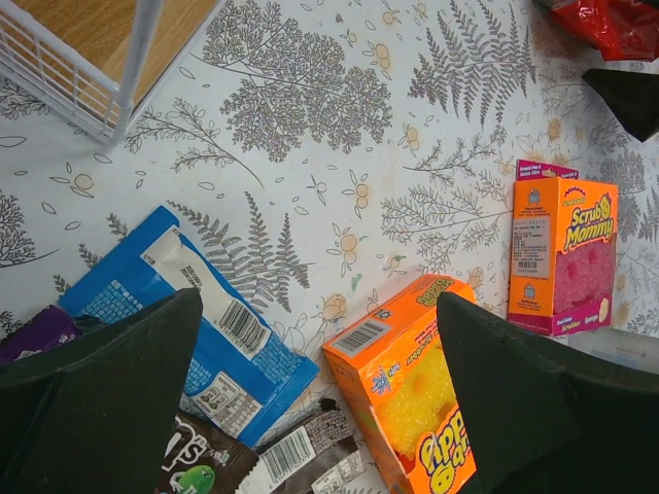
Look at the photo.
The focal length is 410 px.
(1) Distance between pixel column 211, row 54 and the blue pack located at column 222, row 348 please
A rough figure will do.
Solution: 0.16 meters
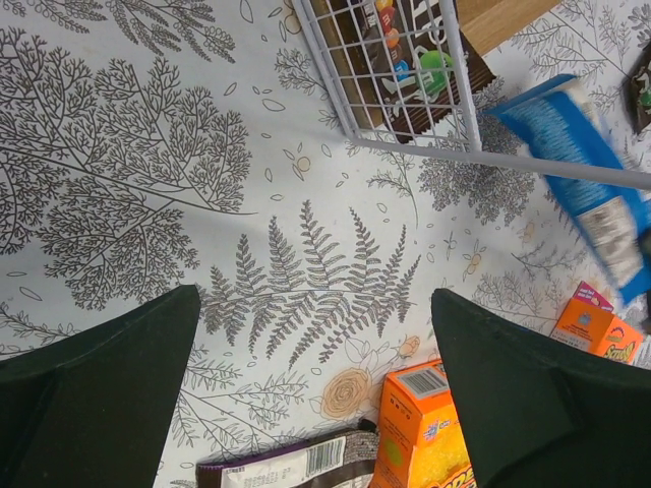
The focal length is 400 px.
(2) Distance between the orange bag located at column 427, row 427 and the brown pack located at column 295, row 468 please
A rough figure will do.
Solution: 0.09 meters
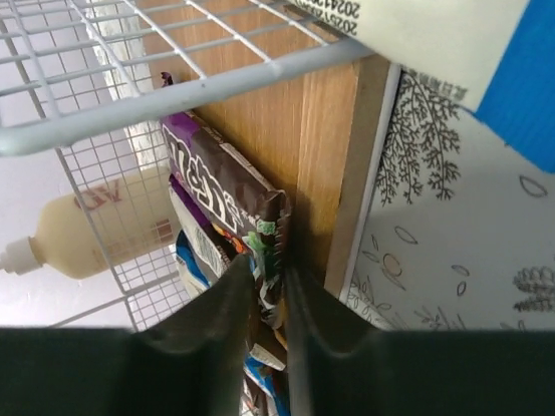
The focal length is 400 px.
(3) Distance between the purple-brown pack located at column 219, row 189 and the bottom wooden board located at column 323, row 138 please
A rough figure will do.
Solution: 0.06 meters
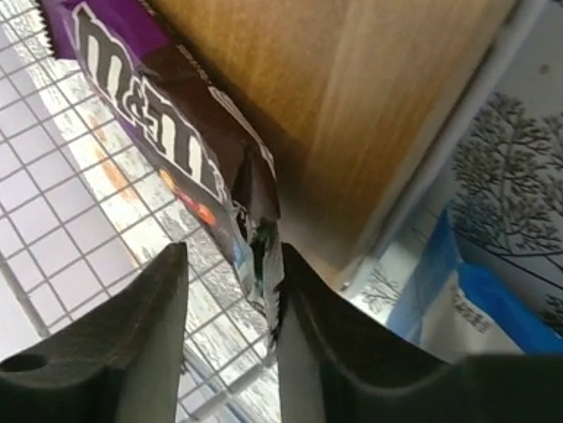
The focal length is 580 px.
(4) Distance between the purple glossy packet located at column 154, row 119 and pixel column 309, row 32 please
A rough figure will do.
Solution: 0.06 meters
